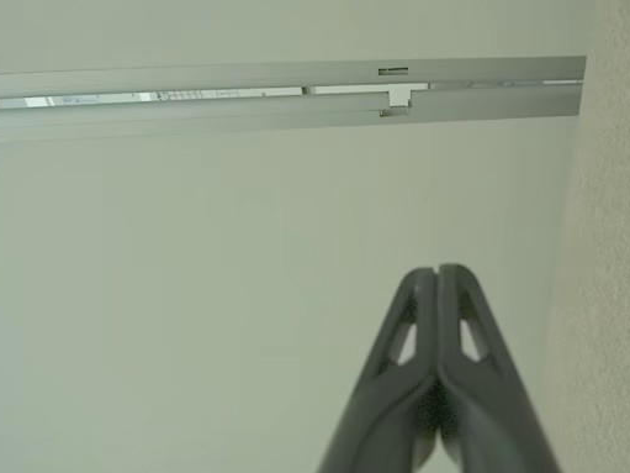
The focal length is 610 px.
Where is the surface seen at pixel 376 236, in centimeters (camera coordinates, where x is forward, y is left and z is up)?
(79.4, -8.1, -0.1)

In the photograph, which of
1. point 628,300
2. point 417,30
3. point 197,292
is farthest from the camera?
point 197,292

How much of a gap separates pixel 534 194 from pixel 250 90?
37.1cm

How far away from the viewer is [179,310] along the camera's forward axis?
0.862 m

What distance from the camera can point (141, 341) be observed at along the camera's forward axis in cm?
89.1

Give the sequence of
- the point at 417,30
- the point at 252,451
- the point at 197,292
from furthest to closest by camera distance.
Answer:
the point at 252,451 > the point at 197,292 > the point at 417,30

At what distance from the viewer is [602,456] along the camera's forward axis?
0.327 m

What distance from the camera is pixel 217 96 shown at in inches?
27.48

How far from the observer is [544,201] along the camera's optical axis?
75.3 centimetres

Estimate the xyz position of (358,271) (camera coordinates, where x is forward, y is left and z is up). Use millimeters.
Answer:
(825, -59, -47)

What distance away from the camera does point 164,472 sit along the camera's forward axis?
105.1cm

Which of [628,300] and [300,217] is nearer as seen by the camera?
[628,300]

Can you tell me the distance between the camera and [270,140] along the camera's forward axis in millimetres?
723

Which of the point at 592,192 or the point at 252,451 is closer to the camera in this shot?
the point at 592,192

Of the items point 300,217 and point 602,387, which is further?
point 300,217

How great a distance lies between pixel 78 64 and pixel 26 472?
27.05 inches

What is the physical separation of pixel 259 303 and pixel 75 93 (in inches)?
13.50

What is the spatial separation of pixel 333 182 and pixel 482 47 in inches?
9.34

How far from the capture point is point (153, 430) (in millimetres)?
991

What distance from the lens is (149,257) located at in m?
0.813

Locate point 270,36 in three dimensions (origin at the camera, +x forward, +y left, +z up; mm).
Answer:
(661, 46, 212)

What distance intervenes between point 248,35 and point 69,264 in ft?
1.232

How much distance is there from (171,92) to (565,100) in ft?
1.475
